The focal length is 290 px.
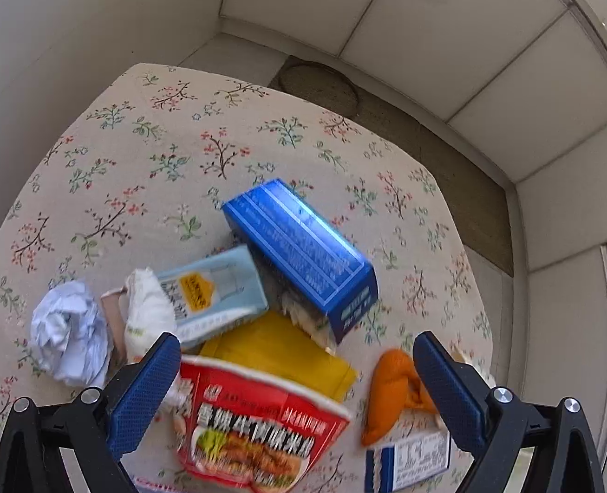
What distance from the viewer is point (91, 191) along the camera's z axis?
0.677ft

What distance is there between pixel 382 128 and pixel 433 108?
0.191 meters

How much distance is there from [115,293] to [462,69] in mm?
904

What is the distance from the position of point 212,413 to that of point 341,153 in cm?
28.1

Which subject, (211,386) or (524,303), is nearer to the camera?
(211,386)

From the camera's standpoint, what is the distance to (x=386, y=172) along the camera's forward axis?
1.092 ft

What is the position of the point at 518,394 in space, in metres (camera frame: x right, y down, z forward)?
(0.616, 0.412, 0.562)

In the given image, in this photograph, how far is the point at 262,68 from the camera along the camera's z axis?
0.725m

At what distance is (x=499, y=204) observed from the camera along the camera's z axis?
36.42 inches

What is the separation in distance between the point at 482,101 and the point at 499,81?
96 mm

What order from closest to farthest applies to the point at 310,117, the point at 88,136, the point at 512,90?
the point at 88,136 < the point at 310,117 < the point at 512,90

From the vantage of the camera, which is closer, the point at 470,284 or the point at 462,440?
the point at 462,440

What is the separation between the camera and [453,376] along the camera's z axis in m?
0.077

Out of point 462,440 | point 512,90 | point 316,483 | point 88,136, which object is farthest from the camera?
point 512,90

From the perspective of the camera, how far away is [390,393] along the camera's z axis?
8.78 inches

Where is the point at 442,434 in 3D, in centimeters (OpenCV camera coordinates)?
(15.0, 19.9, 23.1)

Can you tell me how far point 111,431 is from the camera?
0.053 meters

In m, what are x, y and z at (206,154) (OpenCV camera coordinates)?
(-0.092, -0.089, 0.254)

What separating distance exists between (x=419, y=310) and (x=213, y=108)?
311 millimetres

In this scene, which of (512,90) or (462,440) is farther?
(512,90)

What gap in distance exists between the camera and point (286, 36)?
2.302 feet

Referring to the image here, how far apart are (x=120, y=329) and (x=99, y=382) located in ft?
0.155

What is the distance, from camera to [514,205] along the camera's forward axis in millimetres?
880
